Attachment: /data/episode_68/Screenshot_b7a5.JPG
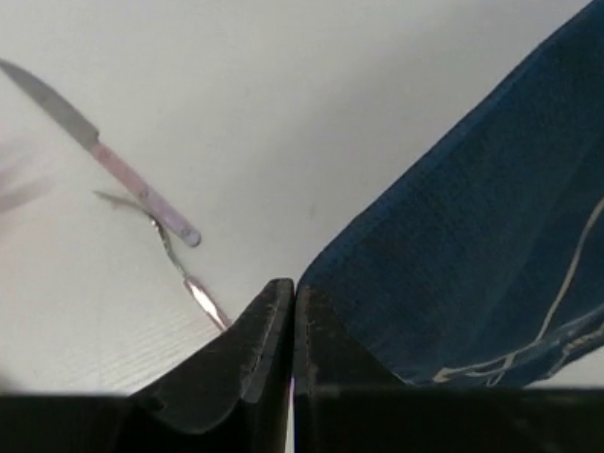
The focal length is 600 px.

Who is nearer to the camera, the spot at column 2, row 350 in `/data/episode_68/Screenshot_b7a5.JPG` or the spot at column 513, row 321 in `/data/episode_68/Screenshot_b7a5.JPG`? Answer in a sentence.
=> The nearer one is the spot at column 513, row 321 in `/data/episode_68/Screenshot_b7a5.JPG`.
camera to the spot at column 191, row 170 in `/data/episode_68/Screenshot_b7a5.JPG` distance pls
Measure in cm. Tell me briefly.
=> 47.5 cm.
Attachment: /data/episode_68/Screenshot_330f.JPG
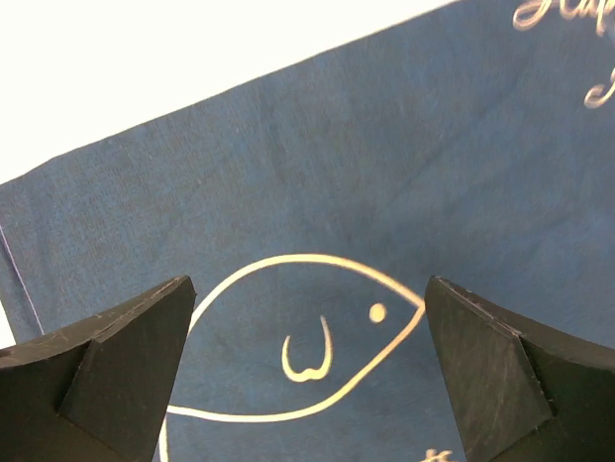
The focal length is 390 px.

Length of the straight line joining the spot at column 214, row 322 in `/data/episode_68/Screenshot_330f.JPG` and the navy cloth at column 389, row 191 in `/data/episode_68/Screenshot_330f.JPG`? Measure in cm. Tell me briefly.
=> Roughly 14.4 cm in a straight line.
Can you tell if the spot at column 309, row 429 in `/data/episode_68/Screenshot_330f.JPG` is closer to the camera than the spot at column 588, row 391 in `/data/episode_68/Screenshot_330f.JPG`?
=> No.
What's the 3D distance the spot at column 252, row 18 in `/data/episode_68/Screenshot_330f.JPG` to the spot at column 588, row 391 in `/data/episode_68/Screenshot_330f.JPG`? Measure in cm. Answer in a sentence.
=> I get 26.8 cm.
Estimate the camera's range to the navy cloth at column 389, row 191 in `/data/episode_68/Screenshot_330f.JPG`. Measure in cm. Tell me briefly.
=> Roughly 25.7 cm.
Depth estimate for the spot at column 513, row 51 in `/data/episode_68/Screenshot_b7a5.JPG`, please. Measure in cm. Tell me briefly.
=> Around 52.2 cm.
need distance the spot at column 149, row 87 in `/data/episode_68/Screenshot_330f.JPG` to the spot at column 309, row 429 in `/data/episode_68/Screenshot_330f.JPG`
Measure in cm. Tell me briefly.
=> About 25.0 cm, straight-line.
